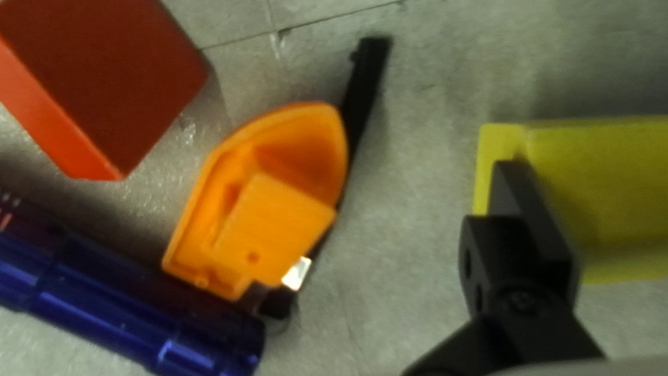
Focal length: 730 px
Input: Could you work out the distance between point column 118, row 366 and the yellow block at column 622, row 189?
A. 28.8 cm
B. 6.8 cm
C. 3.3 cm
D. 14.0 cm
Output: D.
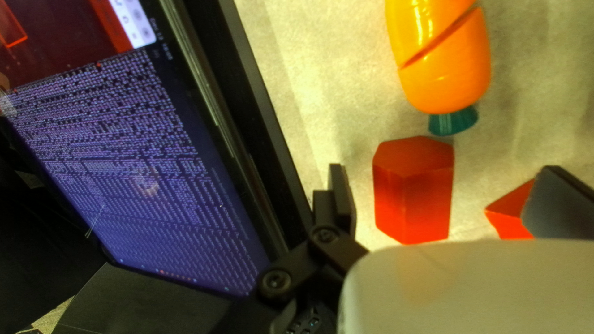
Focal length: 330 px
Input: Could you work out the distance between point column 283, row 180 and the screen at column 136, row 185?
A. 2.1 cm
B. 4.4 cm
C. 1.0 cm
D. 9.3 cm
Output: D.
